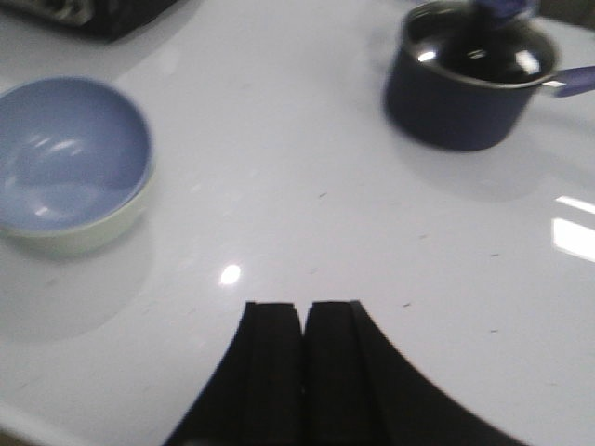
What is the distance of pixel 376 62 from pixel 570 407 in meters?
0.467

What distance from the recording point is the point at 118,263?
0.380 metres

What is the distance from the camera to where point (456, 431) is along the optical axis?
0.072m

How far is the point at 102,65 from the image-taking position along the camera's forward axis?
562mm

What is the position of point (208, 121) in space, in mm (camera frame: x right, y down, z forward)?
(-96, -102, 514)

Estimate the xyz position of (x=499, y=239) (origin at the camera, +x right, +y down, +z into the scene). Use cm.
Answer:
(19.6, 2.6, 44.1)

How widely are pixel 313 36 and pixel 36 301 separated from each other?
501 mm

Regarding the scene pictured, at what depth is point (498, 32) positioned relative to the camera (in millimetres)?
491

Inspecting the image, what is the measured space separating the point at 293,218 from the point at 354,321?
32.6cm

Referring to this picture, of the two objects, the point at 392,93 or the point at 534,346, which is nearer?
the point at 534,346

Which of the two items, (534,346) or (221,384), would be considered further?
(534,346)

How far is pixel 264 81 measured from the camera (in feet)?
1.900

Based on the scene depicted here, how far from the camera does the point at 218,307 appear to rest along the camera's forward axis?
362mm

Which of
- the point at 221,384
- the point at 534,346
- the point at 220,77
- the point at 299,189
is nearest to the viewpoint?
the point at 221,384

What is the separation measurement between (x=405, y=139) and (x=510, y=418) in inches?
12.02

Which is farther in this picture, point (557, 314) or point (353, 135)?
point (353, 135)

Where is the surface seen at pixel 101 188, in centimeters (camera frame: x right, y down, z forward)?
(-16.9, -2.1, 40.4)

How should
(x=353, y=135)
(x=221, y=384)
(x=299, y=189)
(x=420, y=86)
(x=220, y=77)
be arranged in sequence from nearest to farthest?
(x=221, y=384)
(x=299, y=189)
(x=420, y=86)
(x=353, y=135)
(x=220, y=77)

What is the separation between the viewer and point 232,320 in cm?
35.6

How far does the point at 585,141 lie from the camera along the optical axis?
562 mm

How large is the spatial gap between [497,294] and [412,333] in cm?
9.2

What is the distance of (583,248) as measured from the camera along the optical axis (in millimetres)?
445

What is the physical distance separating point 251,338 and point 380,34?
2.200 ft
